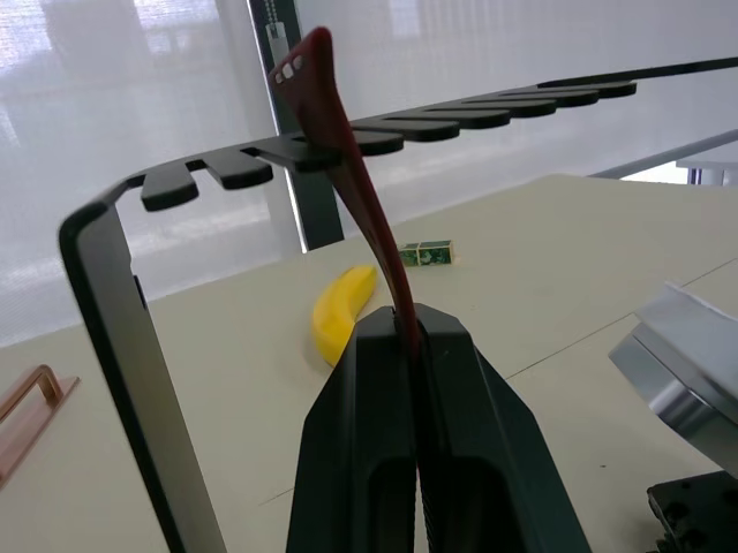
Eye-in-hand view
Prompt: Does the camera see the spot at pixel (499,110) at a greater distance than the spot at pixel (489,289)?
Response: no

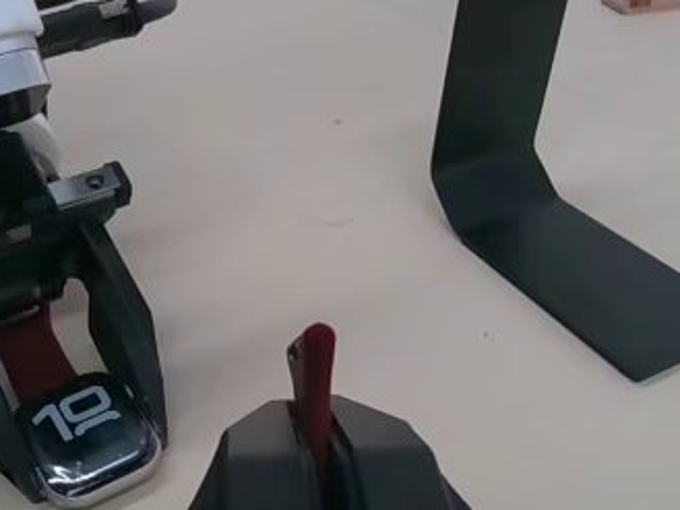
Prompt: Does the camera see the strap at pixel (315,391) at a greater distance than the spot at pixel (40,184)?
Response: no

